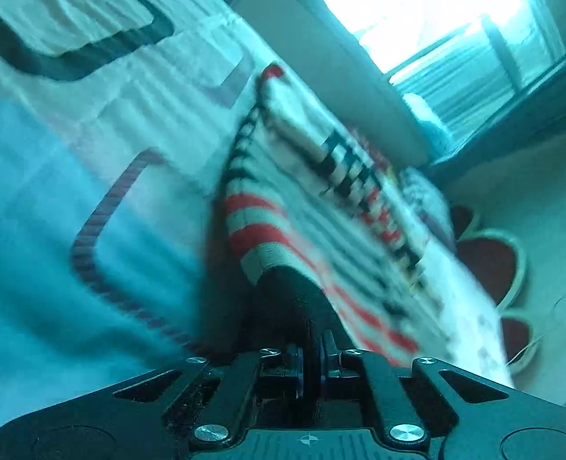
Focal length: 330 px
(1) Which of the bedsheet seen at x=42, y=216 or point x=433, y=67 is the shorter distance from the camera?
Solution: The bedsheet seen at x=42, y=216 is closer to the camera.
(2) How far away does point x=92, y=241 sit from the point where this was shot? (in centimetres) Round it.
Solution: That's 14 cm.
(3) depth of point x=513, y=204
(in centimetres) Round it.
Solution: Roughly 200 cm.
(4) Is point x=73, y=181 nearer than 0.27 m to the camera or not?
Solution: yes
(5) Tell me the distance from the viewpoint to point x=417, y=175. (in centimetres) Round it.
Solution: Roughly 211 cm from the viewpoint.
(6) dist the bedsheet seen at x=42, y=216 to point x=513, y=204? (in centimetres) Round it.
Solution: Best guess: 259 cm.
